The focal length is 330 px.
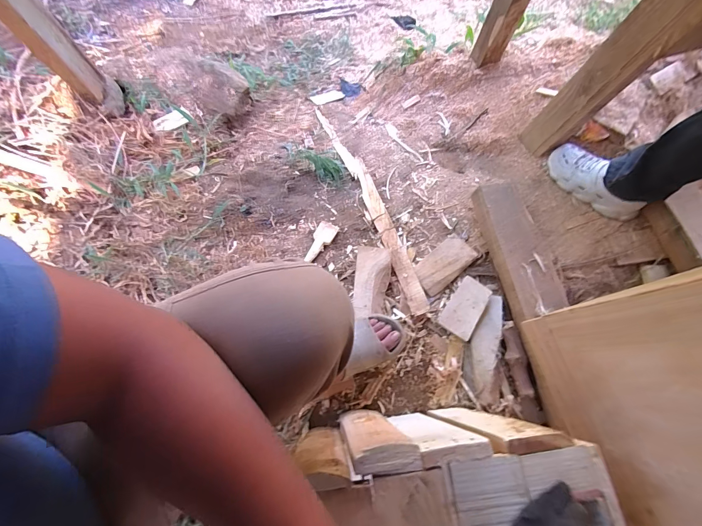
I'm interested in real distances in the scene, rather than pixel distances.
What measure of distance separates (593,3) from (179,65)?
220.9cm

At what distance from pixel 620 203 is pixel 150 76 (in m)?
1.46

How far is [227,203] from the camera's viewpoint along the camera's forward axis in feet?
2.99

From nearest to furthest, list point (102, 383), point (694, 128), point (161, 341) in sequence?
point (102, 383), point (161, 341), point (694, 128)

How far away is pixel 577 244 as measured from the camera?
36.58 inches

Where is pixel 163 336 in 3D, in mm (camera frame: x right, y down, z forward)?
(-134, 52, 235)

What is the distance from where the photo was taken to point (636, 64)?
2.355 feet

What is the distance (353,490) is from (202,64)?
1204 mm

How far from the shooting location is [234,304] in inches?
11.61

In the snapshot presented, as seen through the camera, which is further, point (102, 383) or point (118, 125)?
point (118, 125)

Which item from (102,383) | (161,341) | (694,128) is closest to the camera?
(102,383)

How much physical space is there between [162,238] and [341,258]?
0.45m

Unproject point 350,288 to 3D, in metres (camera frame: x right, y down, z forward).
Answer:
(-0.002, 0.066, 0.864)

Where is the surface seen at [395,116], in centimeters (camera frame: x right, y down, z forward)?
(17.2, -57.2, 127.6)

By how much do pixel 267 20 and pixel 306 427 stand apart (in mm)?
1782

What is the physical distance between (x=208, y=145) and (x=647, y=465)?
1248 mm

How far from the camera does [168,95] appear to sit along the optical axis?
1.03m

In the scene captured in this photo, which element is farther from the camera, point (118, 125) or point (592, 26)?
point (592, 26)

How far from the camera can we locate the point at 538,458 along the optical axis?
0.41m

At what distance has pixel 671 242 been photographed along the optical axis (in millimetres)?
870

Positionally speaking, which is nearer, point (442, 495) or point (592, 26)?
point (442, 495)

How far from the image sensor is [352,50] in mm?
1483

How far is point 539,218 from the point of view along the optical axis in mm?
969
